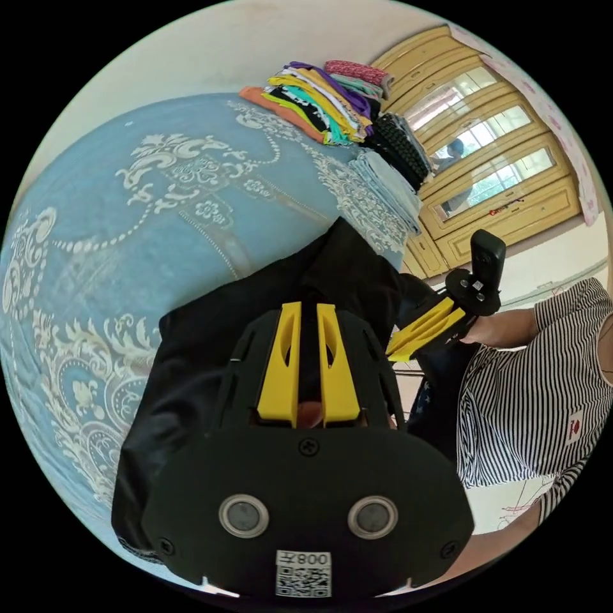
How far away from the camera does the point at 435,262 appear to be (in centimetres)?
183.9

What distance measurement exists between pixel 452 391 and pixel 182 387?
27.31 inches

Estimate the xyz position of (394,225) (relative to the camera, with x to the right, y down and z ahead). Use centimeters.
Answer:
(36.8, -37.2, 66.7)

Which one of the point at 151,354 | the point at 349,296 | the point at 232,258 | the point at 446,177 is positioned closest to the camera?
the point at 151,354

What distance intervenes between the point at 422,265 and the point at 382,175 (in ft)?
5.689

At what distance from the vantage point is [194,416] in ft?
0.627

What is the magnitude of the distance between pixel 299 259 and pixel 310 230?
12.1 cm

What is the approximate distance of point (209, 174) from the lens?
302 mm

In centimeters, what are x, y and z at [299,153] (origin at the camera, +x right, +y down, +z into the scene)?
(-3.6, -56.6, 49.0)

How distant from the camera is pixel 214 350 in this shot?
22.6 centimetres

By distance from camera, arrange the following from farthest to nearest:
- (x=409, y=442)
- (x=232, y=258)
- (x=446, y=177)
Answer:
(x=446, y=177)
(x=232, y=258)
(x=409, y=442)

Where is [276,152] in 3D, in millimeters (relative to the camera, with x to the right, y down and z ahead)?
(-104, -511, 434)

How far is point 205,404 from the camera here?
0.202 meters

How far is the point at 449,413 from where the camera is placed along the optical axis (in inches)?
15.88

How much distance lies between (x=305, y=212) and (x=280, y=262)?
20.1 centimetres

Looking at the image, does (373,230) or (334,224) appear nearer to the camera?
(334,224)

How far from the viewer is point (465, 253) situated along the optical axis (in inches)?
59.19

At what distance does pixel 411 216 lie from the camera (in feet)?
2.318

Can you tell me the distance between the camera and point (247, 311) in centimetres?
26.6

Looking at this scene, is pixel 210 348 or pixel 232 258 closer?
pixel 210 348

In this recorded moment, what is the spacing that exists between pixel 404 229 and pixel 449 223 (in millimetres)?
1319

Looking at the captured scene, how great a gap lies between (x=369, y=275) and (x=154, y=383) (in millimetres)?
479
